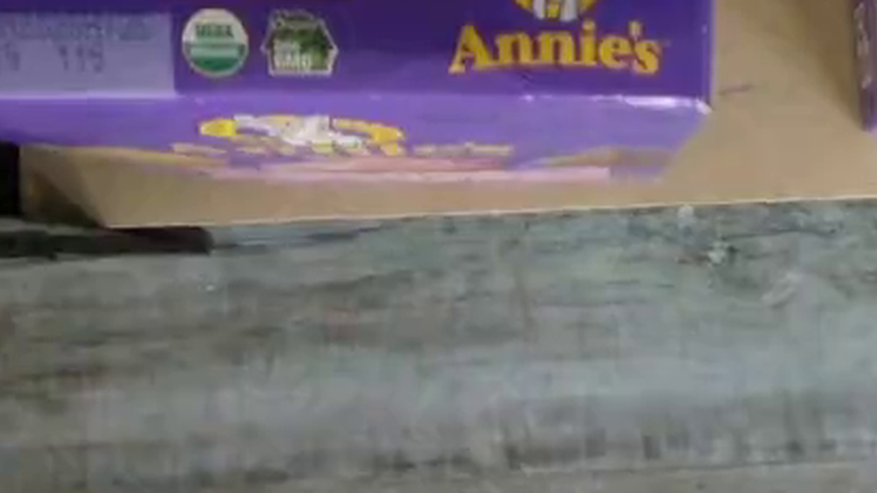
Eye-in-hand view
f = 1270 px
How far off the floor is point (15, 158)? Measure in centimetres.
7.7 centimetres
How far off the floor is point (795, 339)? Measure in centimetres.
0.0 centimetres
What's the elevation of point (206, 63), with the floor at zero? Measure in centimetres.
27.4 centimetres
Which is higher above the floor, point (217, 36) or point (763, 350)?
point (217, 36)
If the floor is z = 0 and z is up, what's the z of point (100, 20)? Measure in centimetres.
27.5 centimetres
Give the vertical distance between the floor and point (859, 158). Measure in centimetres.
6.8 centimetres
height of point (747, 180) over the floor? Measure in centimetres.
6.8 centimetres
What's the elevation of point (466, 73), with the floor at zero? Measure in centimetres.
27.3 centimetres
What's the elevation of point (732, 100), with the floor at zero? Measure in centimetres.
7.0 centimetres
